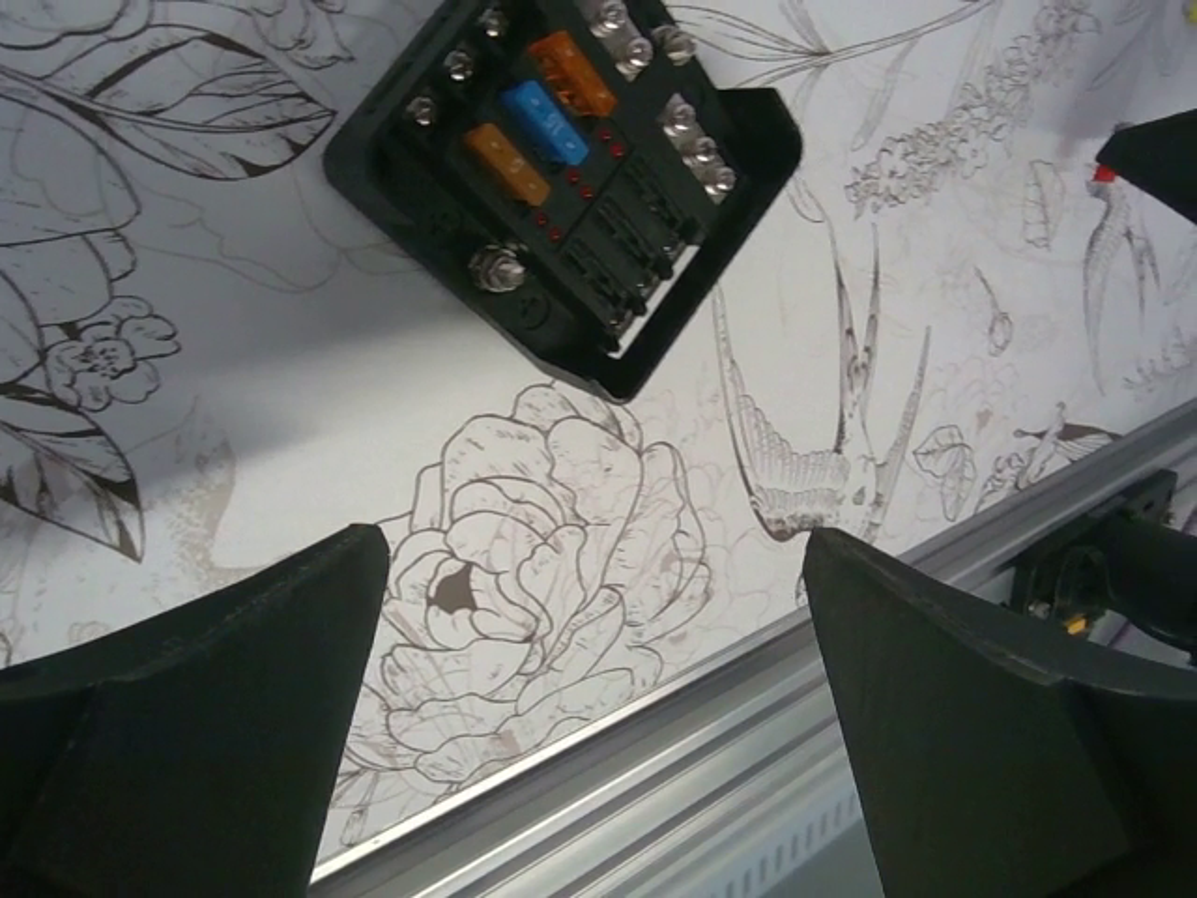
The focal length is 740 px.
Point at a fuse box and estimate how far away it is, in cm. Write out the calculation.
Pixel: (550, 150)
Edges: (415, 37), (719, 276)
Size in the image = √((719 − 415)² + (276 − 37)²) = 387 px
Physical size ≈ 8.9 cm
Distance = focal length × physical size / size in the image = 740 × 8.9 / 387 = 17.0 cm
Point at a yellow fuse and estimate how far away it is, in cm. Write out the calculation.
Pixel: (489, 141)
Edges: (476, 129), (541, 202)
Size in the image = √((541 − 476)² + (202 − 129)²) = 98 px
Physical size ≈ 1.9 cm
Distance = focal length × physical size / size in the image = 740 × 1.9 / 98 = 14.3 cm
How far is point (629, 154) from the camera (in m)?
0.172
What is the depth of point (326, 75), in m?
0.154
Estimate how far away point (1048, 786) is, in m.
0.069
